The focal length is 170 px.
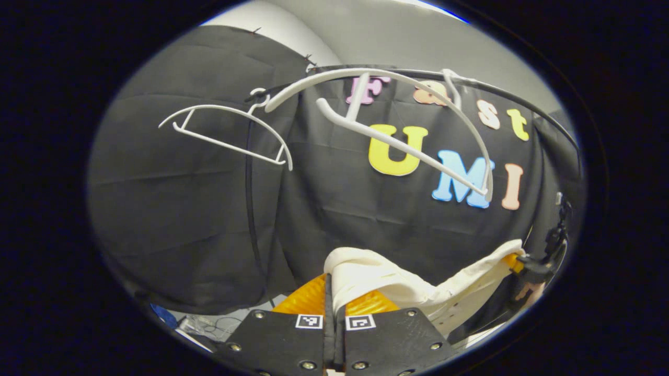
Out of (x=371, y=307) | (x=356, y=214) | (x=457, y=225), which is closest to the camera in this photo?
(x=371, y=307)

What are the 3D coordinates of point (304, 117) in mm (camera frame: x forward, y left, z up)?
(904, 172, 504)

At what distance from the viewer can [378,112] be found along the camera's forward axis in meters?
0.810

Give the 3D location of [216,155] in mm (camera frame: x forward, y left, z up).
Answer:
(662, 582, 204)

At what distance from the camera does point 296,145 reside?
3.010ft

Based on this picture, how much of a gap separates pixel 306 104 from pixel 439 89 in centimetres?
79.2

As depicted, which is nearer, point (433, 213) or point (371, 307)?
point (371, 307)

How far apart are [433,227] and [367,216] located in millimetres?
336

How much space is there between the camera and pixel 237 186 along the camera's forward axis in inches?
31.61

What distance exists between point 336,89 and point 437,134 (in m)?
0.672

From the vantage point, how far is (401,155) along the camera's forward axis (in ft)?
2.405

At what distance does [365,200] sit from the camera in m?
0.812

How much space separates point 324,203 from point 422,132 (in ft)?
2.162

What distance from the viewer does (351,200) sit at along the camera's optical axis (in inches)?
32.87

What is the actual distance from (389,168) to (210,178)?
880 millimetres

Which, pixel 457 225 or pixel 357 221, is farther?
pixel 357 221

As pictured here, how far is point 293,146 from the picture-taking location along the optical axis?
92.5 cm

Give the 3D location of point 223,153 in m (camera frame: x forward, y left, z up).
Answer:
(0.698, 0.557, 0.218)

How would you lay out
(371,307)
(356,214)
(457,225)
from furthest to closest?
(356,214) → (457,225) → (371,307)

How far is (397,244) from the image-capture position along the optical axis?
75.0cm

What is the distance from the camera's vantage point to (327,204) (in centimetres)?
87.3

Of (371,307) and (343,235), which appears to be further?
(343,235)

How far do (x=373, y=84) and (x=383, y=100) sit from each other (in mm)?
143
